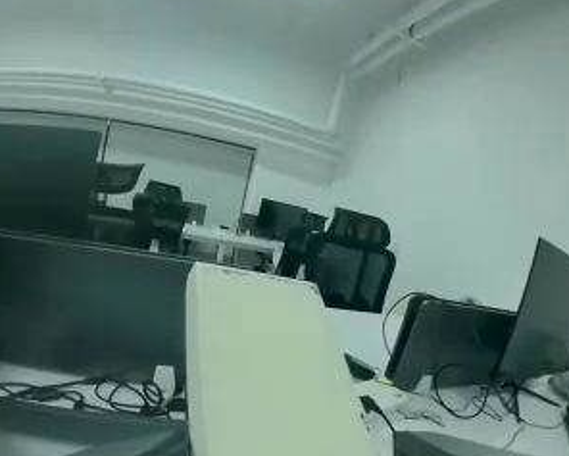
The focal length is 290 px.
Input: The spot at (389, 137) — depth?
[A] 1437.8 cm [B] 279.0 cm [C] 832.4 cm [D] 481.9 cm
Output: [B] 279.0 cm
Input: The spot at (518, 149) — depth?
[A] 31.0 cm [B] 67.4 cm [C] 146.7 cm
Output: [C] 146.7 cm
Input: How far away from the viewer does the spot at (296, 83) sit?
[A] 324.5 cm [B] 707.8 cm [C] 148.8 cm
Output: [A] 324.5 cm
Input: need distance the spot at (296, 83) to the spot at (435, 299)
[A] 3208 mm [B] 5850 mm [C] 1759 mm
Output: [A] 3208 mm
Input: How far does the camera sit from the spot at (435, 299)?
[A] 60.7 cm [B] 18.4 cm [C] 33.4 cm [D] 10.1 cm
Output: [A] 60.7 cm
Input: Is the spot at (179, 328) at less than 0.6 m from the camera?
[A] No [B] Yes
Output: [B] Yes
